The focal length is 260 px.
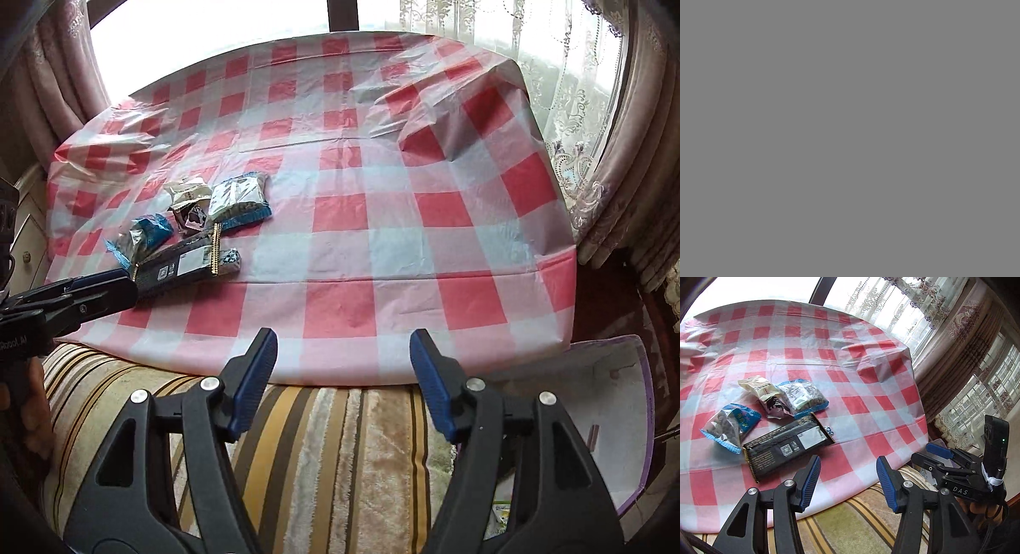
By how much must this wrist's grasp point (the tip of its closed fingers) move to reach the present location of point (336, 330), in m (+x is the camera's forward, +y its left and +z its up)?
(0.069, 0.007, -0.014)

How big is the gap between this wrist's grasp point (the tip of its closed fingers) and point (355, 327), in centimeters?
7.0

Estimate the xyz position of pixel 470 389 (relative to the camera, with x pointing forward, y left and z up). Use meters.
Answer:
(0.071, -0.041, -0.040)

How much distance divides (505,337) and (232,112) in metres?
0.578

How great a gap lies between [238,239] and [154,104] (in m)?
0.565

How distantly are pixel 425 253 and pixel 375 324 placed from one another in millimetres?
86

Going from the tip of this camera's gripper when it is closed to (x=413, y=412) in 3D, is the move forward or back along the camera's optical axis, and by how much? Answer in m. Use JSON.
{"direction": "forward", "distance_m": 0.023}

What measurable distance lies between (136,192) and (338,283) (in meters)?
0.435

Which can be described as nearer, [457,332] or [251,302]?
[457,332]

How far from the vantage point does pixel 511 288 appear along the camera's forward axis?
206mm

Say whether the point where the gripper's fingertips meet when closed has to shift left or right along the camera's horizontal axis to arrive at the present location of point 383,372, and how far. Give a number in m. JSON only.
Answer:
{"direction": "right", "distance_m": 0.027}

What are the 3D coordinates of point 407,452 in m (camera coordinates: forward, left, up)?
(0.119, -0.036, -0.107)

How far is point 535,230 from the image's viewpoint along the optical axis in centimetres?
21.9

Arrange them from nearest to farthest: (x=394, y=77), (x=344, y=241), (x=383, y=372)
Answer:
1. (x=383, y=372)
2. (x=344, y=241)
3. (x=394, y=77)

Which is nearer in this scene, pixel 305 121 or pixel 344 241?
pixel 344 241

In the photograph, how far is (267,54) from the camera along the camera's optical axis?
1.394 ft

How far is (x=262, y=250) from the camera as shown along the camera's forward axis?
25.2cm

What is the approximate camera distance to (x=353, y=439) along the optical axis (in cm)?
12.2

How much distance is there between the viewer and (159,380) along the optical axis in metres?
0.155

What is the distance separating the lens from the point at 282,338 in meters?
0.196

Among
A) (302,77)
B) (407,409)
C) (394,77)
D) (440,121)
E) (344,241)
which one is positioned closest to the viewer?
(407,409)

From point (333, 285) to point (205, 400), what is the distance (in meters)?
0.163

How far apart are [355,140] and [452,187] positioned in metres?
0.166

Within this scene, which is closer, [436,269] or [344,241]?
[436,269]

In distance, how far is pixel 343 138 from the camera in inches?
14.45

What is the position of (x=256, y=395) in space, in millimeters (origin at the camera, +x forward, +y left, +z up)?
(84, 32, -48)

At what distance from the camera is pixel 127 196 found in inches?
14.30
